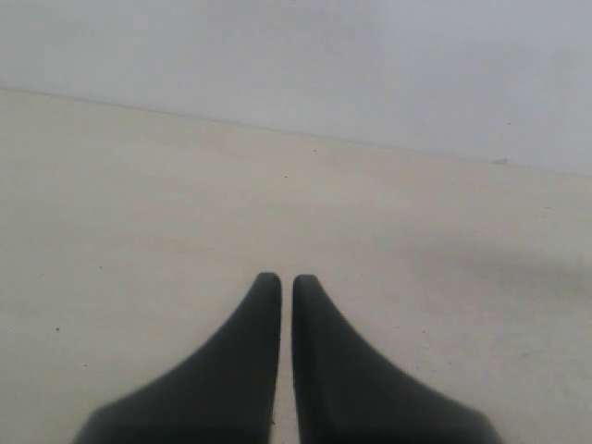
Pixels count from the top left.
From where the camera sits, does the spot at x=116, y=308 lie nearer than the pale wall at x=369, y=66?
Yes.
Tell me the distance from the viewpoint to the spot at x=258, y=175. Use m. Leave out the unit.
0.556
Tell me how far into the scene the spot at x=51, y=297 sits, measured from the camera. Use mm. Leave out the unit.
351
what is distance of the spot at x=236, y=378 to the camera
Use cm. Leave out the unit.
6.7
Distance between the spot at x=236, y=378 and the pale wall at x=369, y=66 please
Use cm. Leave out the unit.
58.5
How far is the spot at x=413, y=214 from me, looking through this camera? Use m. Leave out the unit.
0.537
